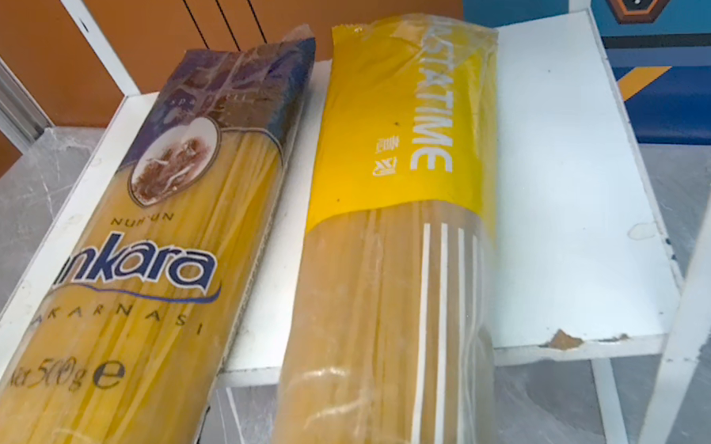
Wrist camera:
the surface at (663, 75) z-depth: 42.0 cm
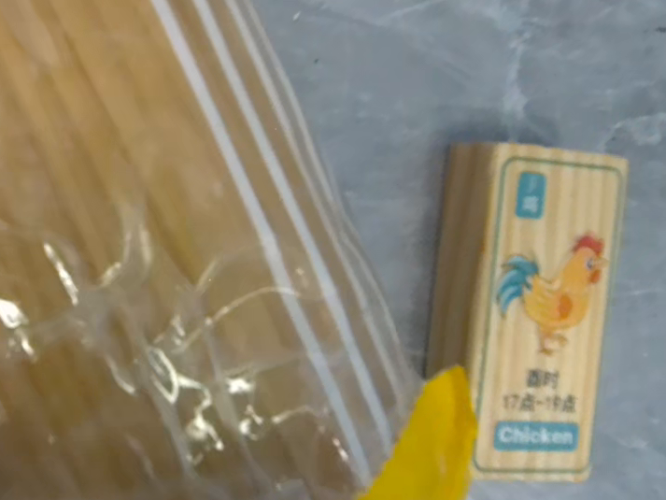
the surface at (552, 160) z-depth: 13.5 cm
